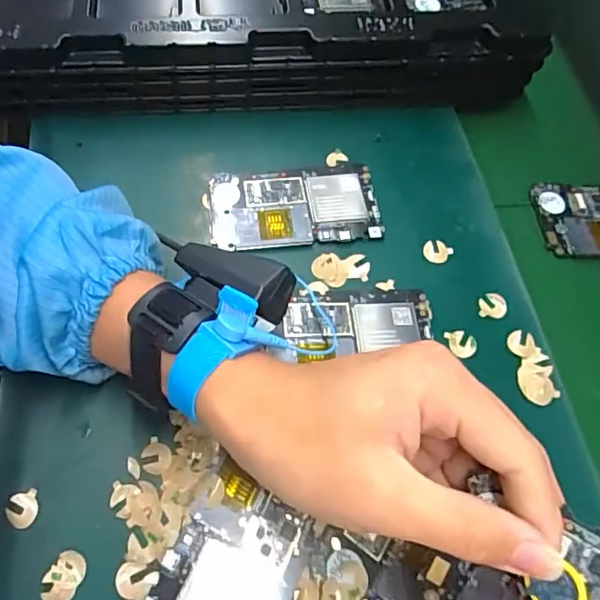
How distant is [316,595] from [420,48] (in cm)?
37.4

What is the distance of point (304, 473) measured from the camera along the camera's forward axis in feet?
0.742

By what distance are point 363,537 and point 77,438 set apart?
17.3cm

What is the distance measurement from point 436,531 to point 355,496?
0.030 metres

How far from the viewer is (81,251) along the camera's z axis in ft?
0.901

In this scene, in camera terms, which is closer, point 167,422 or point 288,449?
point 288,449

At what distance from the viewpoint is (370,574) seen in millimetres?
314

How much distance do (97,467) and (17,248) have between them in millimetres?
136

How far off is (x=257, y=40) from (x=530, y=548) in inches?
13.64

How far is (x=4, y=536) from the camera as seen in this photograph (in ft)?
0.952

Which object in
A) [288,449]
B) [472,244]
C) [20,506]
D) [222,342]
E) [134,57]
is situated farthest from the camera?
[472,244]

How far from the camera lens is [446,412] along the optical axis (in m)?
0.218

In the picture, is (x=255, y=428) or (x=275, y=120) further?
(x=275, y=120)

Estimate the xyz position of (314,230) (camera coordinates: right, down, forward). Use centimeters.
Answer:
(1.0, -5.2, 39.0)

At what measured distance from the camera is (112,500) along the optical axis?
0.305 meters

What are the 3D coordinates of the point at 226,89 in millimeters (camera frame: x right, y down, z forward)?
(-60, -171, 409)

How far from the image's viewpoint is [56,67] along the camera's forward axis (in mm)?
362

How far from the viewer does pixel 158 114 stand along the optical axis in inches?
16.50

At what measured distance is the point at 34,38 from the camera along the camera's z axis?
1.138 ft

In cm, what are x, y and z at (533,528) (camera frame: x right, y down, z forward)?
(8.4, 8.3, 22.3)

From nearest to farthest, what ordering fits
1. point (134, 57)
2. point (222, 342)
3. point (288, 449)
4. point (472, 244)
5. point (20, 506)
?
point (288, 449), point (222, 342), point (20, 506), point (134, 57), point (472, 244)

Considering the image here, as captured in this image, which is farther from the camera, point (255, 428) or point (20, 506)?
point (20, 506)
